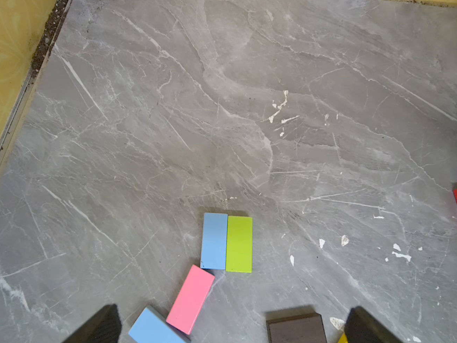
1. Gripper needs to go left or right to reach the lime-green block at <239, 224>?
For the lime-green block at <239, 224>, it's right.
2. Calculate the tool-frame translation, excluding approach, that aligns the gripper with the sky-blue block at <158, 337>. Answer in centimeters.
To center the sky-blue block at <158, 337> on the tool axis, the gripper moves 7.3 centimeters to the left and 15.3 centimeters down.
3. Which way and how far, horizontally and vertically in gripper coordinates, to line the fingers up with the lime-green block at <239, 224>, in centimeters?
It's 1.3 centimeters to the right and 7.7 centimeters down.
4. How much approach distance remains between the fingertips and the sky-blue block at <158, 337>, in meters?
That'd be 0.088 meters.
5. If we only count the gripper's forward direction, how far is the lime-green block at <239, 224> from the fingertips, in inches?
6.7 inches.
